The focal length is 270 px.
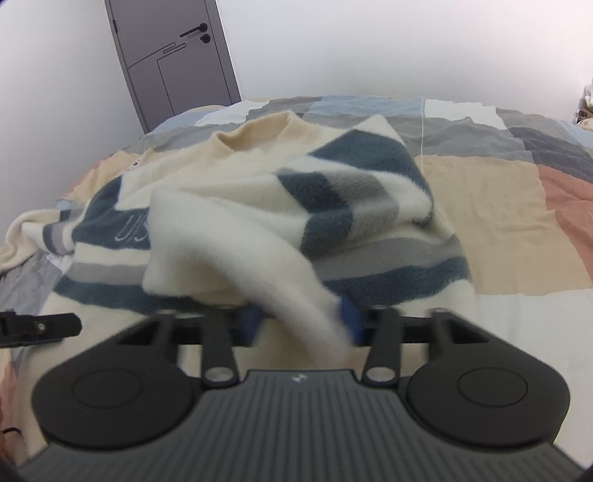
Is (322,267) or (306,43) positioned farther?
(306,43)

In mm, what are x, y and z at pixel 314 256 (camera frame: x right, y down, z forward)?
(12, 22, 218)

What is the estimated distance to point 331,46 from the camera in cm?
100.1

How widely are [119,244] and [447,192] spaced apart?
424mm

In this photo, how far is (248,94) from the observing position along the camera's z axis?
1.323 m

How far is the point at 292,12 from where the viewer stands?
944 millimetres

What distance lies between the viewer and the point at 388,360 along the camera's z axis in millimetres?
61

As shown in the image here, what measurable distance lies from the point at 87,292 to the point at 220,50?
54.33 inches

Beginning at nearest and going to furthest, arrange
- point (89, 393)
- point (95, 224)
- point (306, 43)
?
point (89, 393) < point (95, 224) < point (306, 43)

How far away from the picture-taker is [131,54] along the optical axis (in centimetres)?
137.1

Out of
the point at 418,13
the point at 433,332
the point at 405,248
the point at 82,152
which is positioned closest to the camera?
the point at 433,332

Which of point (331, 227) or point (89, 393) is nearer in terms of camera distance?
point (89, 393)

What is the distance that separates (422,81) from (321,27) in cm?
48.7

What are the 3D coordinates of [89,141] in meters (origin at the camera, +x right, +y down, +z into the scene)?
(-1.409, -0.586, 1.395)

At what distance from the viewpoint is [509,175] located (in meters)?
0.288

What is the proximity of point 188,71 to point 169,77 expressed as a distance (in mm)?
181

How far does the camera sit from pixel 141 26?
1.189 meters

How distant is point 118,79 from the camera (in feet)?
4.824

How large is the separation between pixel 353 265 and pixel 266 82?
4.229 ft

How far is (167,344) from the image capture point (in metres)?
0.069

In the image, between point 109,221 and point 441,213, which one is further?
point 109,221

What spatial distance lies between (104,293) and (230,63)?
4.440 ft

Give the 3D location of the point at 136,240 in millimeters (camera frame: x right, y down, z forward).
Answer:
(-216, 16, 322)
